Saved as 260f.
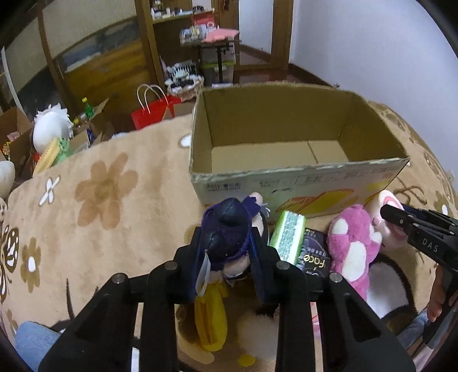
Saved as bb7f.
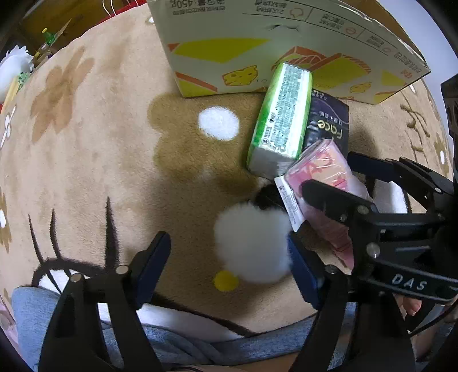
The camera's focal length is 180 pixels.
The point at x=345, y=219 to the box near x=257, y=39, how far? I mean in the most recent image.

0.114 meters

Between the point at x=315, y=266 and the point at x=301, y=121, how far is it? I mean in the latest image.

0.078 meters

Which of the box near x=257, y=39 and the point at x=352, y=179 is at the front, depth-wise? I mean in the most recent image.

The box near x=257, y=39

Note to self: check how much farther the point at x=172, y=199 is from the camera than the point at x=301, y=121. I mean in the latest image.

0.045 meters

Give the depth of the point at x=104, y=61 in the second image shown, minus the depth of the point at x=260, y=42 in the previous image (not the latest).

-1.328 meters

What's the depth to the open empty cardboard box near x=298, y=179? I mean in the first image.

0.127 meters

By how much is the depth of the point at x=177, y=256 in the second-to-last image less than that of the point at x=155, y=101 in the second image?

0.053 meters

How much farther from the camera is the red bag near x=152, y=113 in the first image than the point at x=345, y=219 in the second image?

0.582 meters

